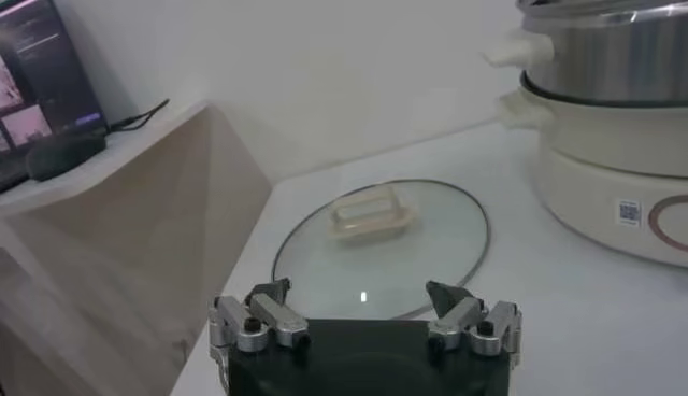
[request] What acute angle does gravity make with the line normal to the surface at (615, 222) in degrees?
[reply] 90
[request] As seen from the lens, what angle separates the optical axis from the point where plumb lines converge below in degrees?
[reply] 61
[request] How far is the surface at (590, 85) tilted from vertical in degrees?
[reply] 0
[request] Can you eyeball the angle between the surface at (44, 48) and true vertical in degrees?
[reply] 16
